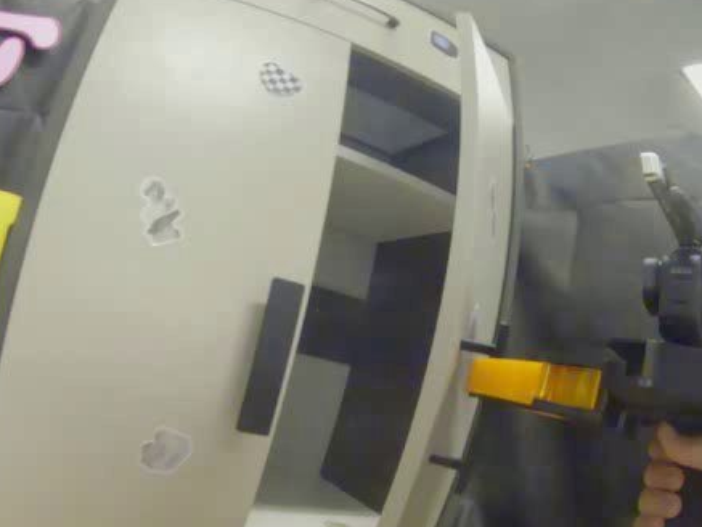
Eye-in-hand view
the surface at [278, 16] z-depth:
53 cm
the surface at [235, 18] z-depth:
50 cm
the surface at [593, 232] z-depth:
106 cm
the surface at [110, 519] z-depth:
38 cm
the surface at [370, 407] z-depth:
76 cm
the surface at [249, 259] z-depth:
48 cm
